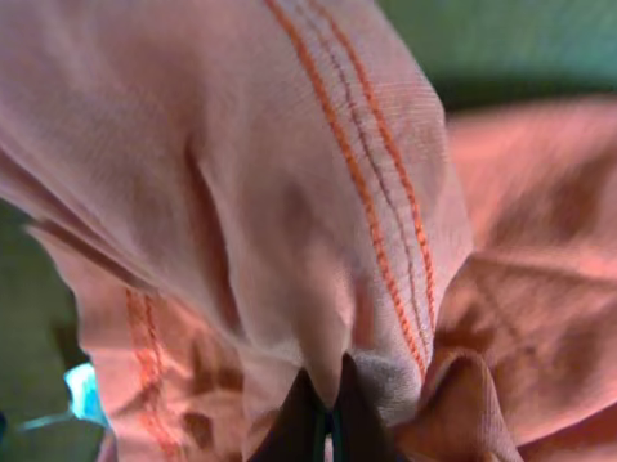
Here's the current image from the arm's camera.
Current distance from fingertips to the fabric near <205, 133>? Estimated at 6.7 centimeters.
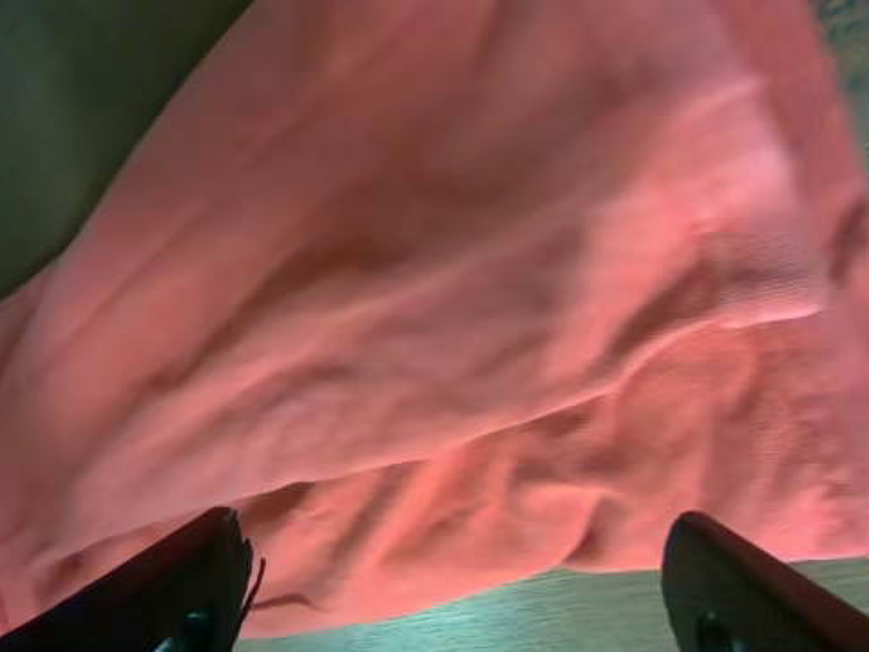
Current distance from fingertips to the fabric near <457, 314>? Estimated at 8.0 centimeters.
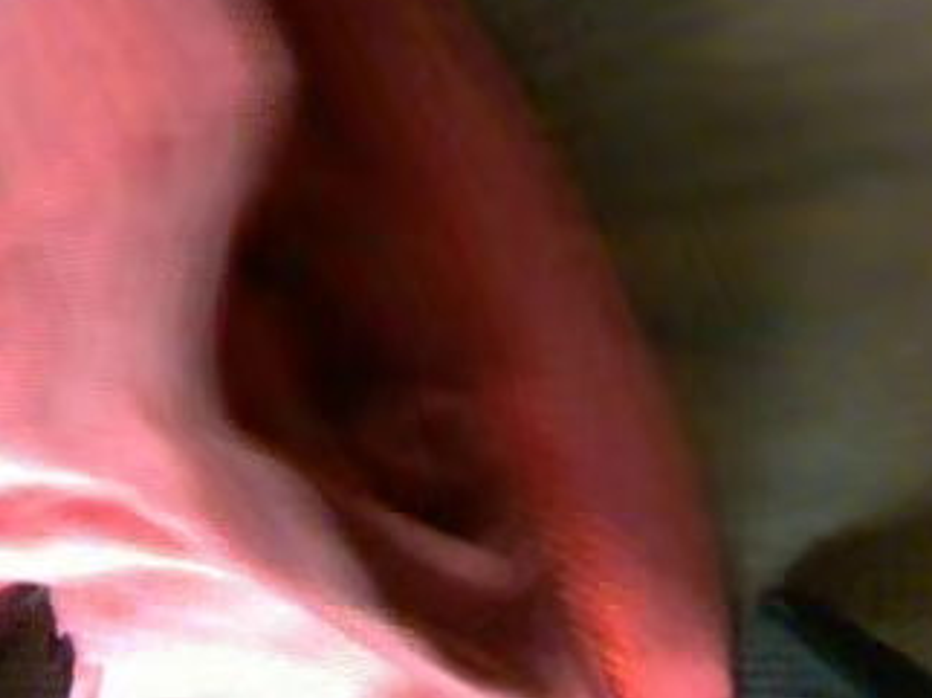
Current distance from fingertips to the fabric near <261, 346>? Estimated at 3.8 centimeters.
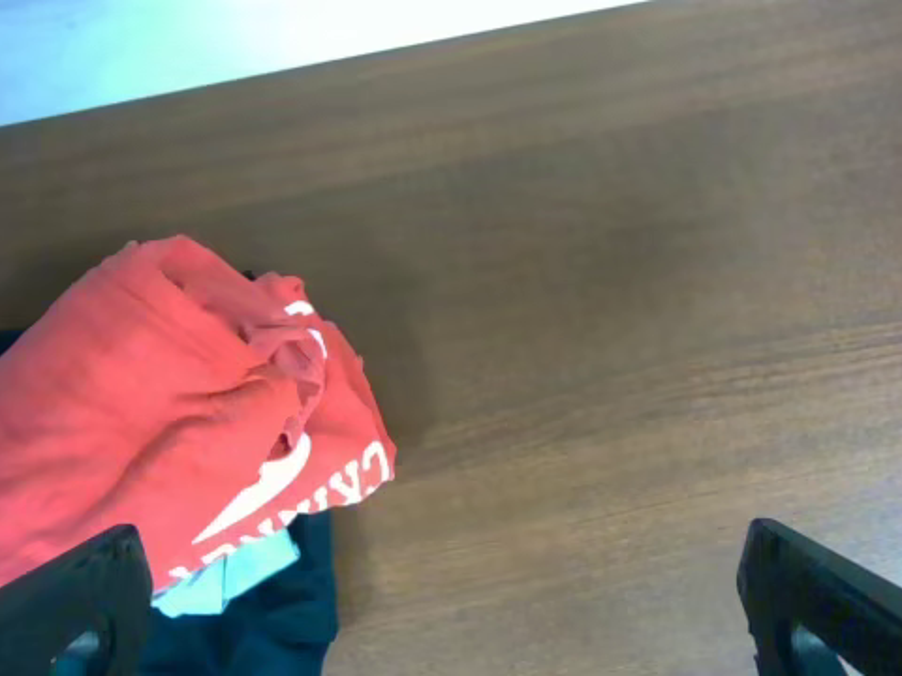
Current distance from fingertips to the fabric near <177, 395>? Estimated at 32.0 centimeters.
